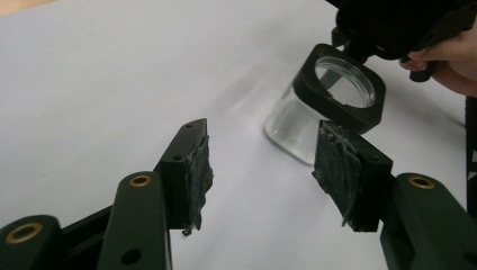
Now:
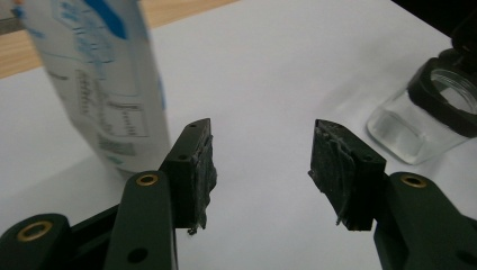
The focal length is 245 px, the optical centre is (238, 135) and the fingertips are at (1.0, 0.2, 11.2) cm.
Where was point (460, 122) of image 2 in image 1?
[347, 118]
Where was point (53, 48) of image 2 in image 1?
out of view
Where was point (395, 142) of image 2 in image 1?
[296, 142]
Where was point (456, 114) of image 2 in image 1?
[341, 109]
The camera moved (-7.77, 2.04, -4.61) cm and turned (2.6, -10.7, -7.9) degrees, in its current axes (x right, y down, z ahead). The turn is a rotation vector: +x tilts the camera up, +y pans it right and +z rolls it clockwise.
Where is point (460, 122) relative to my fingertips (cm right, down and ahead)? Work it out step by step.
Match in image 1: (347, 118)
Lens distortion: small
With the camera's turn undone = (347, 118) rotated by (-2.6, 10.7, 7.9) degrees = (408, 148)
Parallax in x = 408 - 460 = -52 px
Pixels from centre = 408 - 238 = 170 px
Depth = (focal length * move right - pixels from centre * move ahead) / parallax = (245 * (-7.77) - 170 * (-4.61)) / (-52) = (-1903.65 - (-783.7)) / (-52) = -1119.95 / (-52) = 21.5 cm
Right of the camera: about 19.7 cm
Down from the camera: about -1.2 cm
Offset = (right, down, depth) - fingertips = (19.7, -1.2, 21.5) - (1.0, 0.2, 11.2) = (18.7, -1.4, 10.3) cm
Between the fingers? no
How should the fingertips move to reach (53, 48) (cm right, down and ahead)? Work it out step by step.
Match in image 1: out of view, so can't triangulate
Estimated depth: about 10.8 cm
Right of the camera: about -8.3 cm
Down from the camera: about -3.9 cm
Offset = (right, down, depth) - fingertips = (-8.3, -3.9, 10.8) - (1.0, 0.2, 11.2) = (-9.3, -4.1, -0.4) cm
Between the fingers? no
